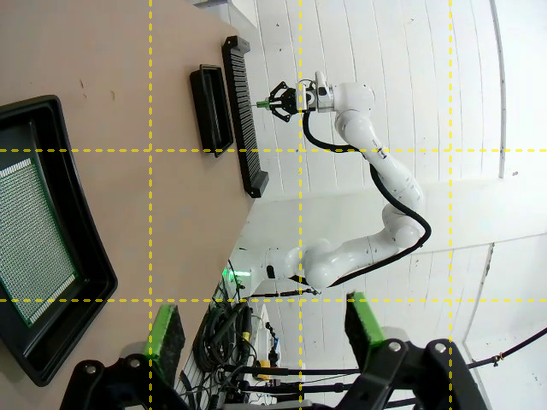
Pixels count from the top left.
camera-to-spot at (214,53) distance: 68.8 centimetres
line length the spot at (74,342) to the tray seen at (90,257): 8.3 centimetres
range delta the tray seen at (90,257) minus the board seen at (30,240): 5.7 centimetres
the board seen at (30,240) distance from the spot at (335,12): 204.7 centimetres
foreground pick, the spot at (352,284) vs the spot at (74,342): The spot at (74,342)
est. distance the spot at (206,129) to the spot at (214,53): 26.0 centimetres
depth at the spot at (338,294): 237.8 centimetres
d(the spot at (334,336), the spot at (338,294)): 47.1 centimetres
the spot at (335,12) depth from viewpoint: 167.1 centimetres
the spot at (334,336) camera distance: 254.0 centimetres
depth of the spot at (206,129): 57.0 centimetres
